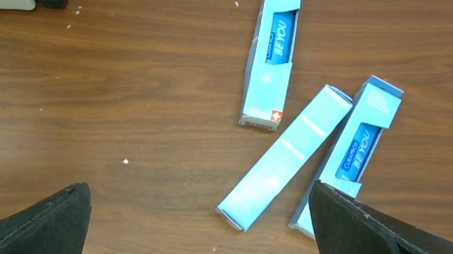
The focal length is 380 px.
**Question:** If the end effector travels 0.1 m straight along where it's pointed, does it stop short of the toothpaste box seen at (269,61)?
1. No
2. Yes
**Answer:** 2

**Question:** what sideways move puts the gripper in line with the toothpaste box seen at (269,61)?
1. right by 0.067 m
2. left by 0.067 m
**Answer:** 1

